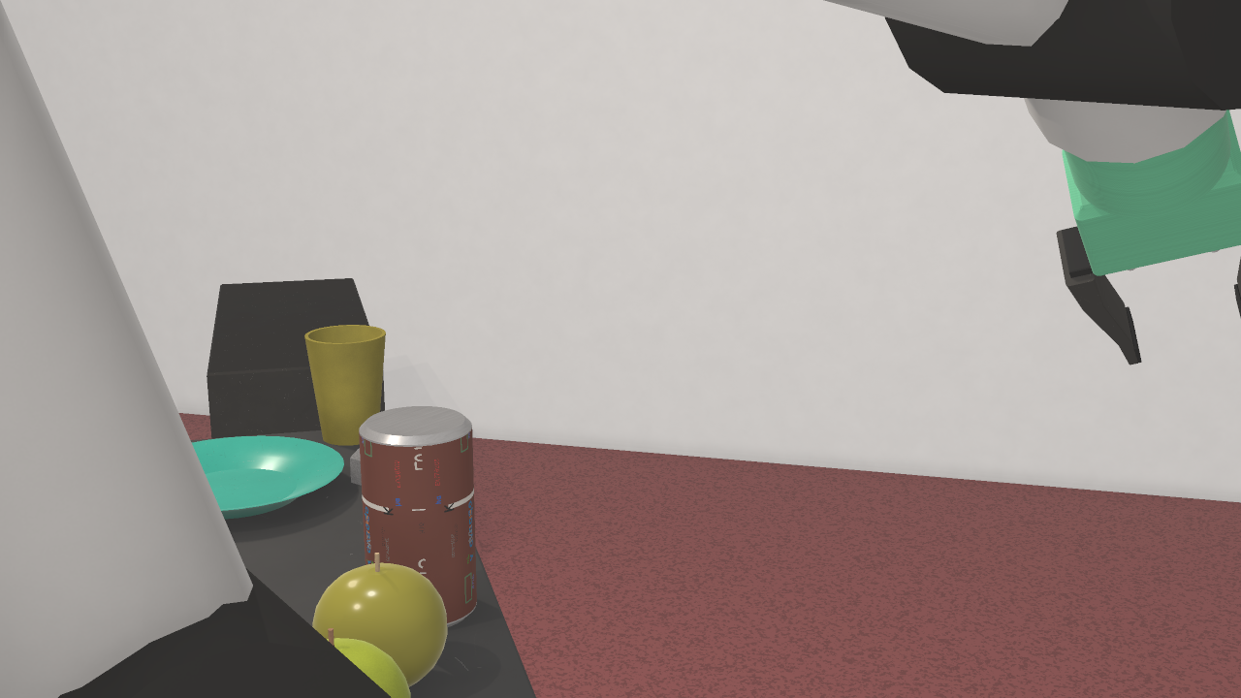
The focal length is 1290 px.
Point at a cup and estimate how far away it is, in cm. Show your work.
Location: (346, 378)
Edges: (345, 325), (345, 445)
Size in pixels = 445 - 325 = 120 px
Real size ≈ 10.7 cm
Distance = focal length × real size / size in pixels = 1290 × 10.7 / 120 = 115.0 cm
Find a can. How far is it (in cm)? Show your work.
Location: (422, 498)
Edges: (364, 518), (474, 515)
Size in pixels = √((474 - 364)² + (518 - 515)²) = 110 px
Real size ≈ 6.4 cm
Distance = focal length × real size / size in pixels = 1290 × 6.4 / 110 = 75.1 cm
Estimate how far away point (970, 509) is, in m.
3.173
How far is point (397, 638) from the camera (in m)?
0.666
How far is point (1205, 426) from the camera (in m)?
3.200
